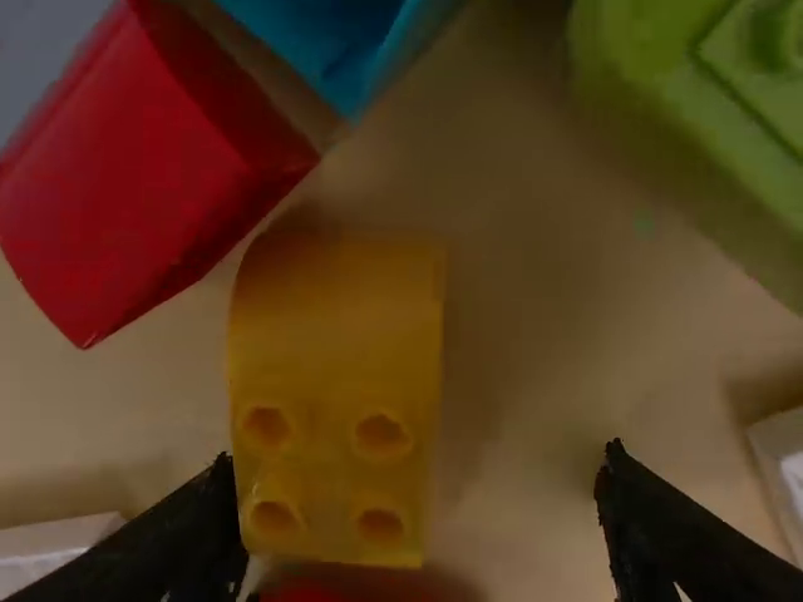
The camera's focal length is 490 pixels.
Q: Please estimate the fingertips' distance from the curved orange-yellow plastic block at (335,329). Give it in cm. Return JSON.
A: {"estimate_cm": 4.0}
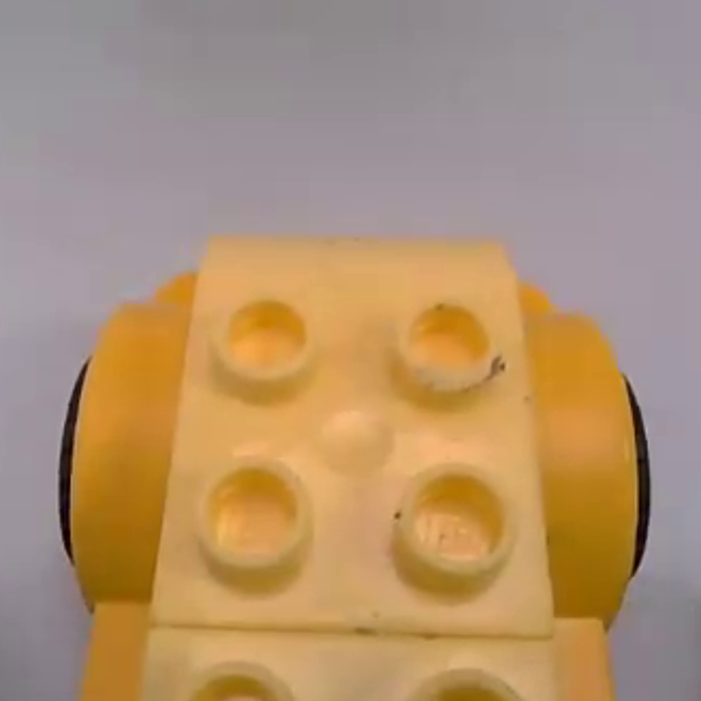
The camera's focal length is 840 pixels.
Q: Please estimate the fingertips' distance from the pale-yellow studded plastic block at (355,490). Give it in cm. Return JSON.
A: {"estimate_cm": 3.2}
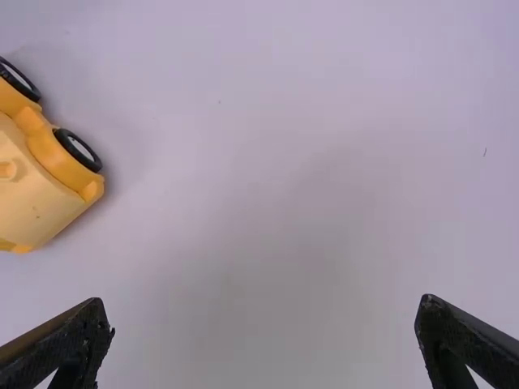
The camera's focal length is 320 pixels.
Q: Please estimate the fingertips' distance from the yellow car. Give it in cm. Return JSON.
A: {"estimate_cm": 10.7}
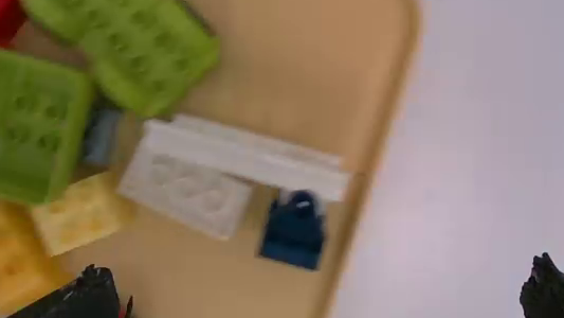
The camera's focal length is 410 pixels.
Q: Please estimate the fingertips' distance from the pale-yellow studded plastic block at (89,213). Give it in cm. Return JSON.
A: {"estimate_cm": 16.5}
